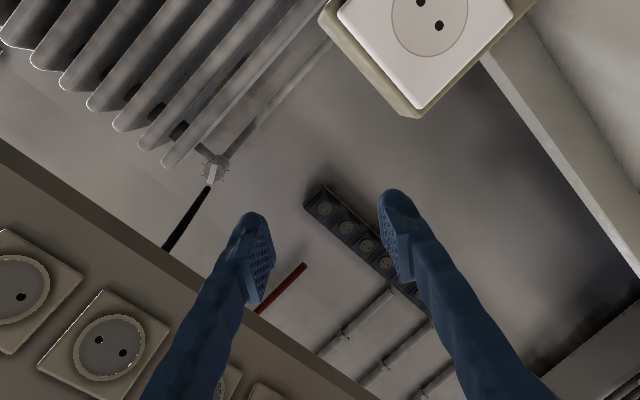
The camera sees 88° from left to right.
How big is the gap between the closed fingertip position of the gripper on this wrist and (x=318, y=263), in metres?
0.82

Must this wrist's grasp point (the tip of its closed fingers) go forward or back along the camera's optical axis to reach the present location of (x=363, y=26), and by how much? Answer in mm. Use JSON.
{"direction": "forward", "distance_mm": 29}

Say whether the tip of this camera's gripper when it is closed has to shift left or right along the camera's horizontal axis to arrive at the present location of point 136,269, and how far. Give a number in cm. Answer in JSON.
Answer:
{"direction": "left", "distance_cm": 15.2}

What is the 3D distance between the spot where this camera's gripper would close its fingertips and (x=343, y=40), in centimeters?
13.5

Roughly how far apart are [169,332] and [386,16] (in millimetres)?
283

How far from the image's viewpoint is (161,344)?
26.5cm

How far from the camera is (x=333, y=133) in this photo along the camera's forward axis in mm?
864

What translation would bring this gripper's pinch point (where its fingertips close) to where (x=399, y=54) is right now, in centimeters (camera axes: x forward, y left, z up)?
(3.7, -4.9, 10.9)

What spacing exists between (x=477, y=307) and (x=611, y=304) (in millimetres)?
1516

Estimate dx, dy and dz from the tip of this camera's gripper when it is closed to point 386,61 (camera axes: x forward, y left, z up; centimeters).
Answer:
(3.8, -4.0, 10.5)

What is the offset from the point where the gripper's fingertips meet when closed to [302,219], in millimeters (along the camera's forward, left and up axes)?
(752, 52, -39)

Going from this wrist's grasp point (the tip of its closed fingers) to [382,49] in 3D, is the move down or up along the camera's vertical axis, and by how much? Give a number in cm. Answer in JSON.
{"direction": "up", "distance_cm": 11.2}

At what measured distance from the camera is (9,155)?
25.1 cm

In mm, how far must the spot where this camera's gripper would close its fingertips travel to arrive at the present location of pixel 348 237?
741

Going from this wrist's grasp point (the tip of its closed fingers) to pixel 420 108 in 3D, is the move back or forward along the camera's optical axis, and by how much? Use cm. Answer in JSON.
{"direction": "forward", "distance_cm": 5.1}

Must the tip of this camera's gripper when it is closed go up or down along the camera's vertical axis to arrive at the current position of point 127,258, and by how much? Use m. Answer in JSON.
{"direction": "down", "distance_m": 0.031}

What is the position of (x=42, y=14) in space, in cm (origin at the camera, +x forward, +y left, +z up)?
(55.3, 46.2, 30.9)

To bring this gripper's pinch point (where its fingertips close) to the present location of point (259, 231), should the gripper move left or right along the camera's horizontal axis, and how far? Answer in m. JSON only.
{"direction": "left", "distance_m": 0.032}

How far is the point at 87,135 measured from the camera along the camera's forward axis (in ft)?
2.59

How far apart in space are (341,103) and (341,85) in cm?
4.3
